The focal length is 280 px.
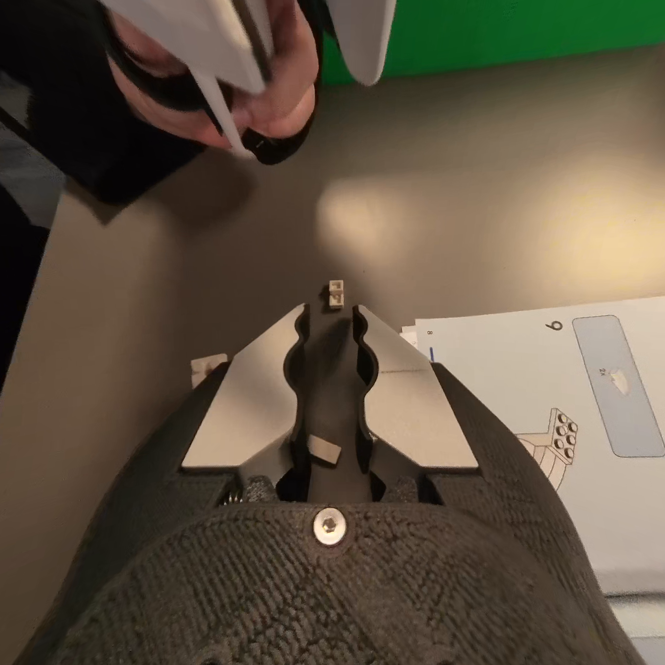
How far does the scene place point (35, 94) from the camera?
0.600 feet

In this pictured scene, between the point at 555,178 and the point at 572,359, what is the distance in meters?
0.126

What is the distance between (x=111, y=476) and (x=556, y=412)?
0.211 metres

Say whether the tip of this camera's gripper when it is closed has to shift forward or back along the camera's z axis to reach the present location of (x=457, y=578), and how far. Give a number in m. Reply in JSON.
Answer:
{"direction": "back", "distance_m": 0.109}

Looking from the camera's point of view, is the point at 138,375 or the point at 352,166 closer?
the point at 138,375

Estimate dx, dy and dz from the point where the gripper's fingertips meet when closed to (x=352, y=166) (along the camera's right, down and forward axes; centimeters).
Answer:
(1.4, -9.9, 3.6)

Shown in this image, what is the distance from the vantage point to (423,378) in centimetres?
8.8

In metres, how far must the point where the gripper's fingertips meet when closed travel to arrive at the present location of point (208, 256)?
0.090

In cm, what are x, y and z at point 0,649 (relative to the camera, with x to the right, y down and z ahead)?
(-15.1, 14.4, 12.7)

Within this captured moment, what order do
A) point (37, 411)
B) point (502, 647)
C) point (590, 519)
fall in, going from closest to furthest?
point (502, 647) < point (590, 519) < point (37, 411)

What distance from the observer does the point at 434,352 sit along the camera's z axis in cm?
12.3

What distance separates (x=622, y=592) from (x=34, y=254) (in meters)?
0.402

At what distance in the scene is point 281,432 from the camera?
7.1cm

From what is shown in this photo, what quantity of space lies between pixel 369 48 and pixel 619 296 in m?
0.169

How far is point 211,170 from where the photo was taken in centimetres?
19.9

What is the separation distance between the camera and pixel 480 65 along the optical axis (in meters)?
0.201

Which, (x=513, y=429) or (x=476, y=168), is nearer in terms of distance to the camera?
(x=513, y=429)

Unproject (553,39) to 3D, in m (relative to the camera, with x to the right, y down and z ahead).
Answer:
(0.148, -0.197, 0.187)

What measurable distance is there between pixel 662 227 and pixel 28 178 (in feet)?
6.350

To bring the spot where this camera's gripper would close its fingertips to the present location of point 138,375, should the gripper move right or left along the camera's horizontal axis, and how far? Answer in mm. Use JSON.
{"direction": "left", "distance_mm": 111}

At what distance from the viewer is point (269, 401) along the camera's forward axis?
8.0 centimetres

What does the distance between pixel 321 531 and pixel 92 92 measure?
0.886ft

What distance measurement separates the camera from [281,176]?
0.192 m

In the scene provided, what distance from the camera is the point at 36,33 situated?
171mm

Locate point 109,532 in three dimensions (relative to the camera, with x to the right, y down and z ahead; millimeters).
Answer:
(-42, 38, 53)

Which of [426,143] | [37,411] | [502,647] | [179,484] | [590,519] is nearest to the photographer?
[502,647]

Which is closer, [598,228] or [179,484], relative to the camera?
[179,484]
